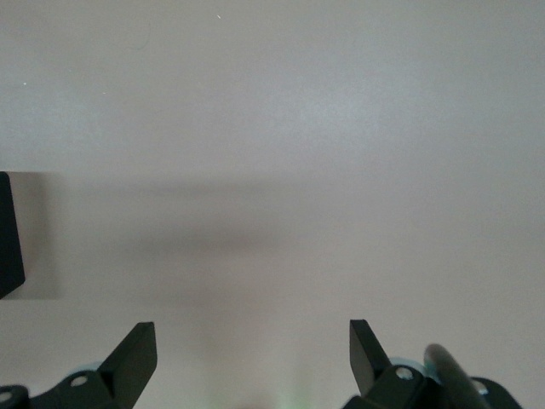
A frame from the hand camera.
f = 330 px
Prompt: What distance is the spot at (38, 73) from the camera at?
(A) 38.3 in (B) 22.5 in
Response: B

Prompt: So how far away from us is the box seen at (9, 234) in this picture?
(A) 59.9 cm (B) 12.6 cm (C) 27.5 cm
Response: A

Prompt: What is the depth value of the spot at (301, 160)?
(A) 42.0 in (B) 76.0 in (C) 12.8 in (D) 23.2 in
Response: D

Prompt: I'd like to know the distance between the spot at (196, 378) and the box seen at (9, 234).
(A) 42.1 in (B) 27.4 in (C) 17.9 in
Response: C

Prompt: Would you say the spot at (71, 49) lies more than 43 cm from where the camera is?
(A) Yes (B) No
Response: A

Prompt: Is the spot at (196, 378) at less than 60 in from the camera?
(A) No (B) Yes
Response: B

